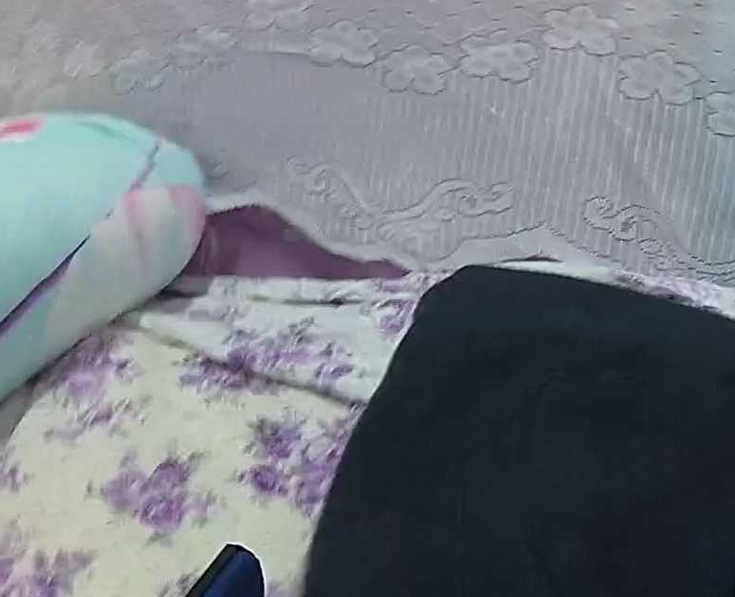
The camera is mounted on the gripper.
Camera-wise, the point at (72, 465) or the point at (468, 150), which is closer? The point at (72, 465)
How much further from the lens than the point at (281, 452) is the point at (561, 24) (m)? 0.073 m
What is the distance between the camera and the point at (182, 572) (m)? 0.196 m
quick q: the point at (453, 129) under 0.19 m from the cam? No
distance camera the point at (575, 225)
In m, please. 0.368 m
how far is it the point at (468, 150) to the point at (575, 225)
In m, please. 0.089 m
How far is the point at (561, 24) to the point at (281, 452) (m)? 0.316 m
